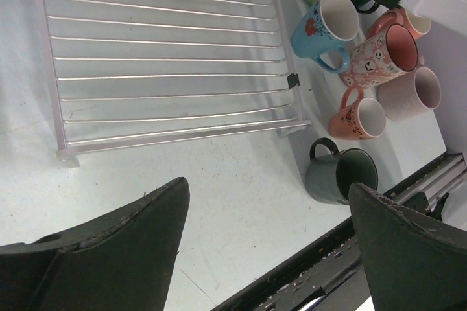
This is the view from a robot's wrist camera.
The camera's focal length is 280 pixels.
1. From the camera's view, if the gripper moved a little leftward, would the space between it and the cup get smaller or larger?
larger
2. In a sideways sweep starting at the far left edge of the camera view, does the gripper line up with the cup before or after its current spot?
after
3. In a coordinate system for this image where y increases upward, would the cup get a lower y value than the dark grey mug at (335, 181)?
no
